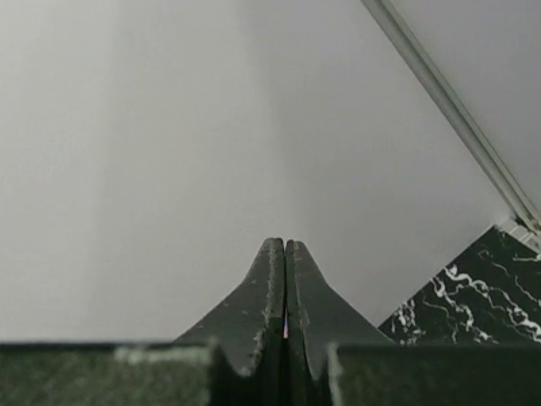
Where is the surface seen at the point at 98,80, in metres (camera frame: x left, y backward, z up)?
(0.243, -0.750, 0.173)

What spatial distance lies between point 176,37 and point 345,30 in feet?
0.835

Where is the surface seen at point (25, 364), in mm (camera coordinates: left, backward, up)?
(16, -35, -10)

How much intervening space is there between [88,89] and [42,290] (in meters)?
0.326

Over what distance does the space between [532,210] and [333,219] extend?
1.204 ft

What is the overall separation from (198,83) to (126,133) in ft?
0.423

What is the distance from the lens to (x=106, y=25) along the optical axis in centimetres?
72.6

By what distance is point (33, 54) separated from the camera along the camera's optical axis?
2.363 feet

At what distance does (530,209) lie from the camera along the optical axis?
93.9cm

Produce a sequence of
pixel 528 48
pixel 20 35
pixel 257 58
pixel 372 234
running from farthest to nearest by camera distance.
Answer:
pixel 372 234 → pixel 257 58 → pixel 20 35 → pixel 528 48

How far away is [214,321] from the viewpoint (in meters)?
0.090

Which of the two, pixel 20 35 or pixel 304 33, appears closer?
pixel 20 35

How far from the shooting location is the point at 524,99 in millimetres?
651

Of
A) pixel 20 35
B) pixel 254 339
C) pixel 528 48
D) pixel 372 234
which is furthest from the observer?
pixel 372 234

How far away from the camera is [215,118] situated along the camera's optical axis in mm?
806

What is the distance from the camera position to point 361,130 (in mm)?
863

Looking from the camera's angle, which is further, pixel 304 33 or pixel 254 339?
pixel 304 33

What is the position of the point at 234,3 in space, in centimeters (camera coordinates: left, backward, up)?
(5.1, -75.1, 28.7)

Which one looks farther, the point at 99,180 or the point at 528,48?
the point at 99,180

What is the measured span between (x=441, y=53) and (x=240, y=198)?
381 millimetres

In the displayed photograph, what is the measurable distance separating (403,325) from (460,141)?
0.349m

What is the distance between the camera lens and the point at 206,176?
32.89 inches

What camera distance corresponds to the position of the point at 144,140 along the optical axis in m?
0.795
